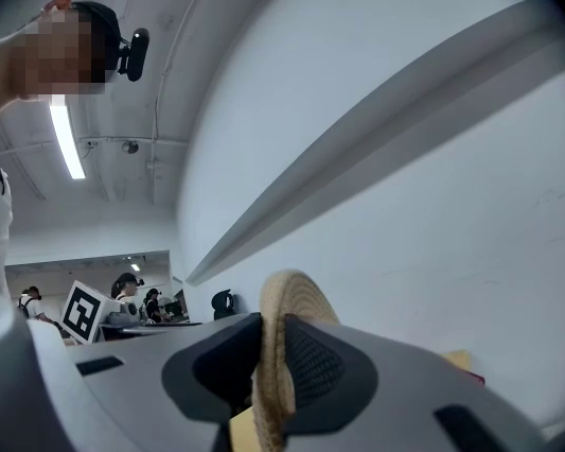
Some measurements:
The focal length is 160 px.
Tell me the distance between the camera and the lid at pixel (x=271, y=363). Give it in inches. 3.7
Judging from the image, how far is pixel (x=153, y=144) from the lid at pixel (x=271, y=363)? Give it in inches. 101.8
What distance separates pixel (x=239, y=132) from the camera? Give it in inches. 32.5
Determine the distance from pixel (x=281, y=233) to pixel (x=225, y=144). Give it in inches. 27.5
